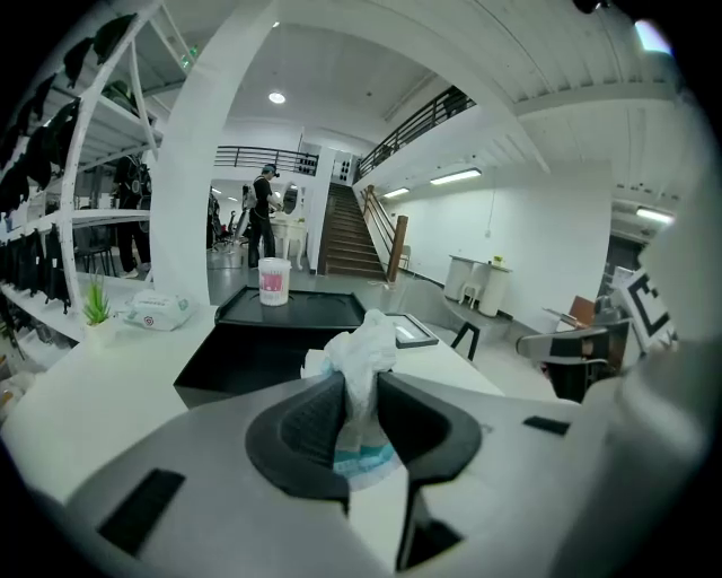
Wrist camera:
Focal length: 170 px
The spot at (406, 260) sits 468 centimetres from the camera.
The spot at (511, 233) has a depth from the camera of 220 centimetres.
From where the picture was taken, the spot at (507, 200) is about 220 centimetres away.
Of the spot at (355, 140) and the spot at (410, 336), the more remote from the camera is the spot at (355, 140).
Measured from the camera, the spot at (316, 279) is 263 centimetres away.
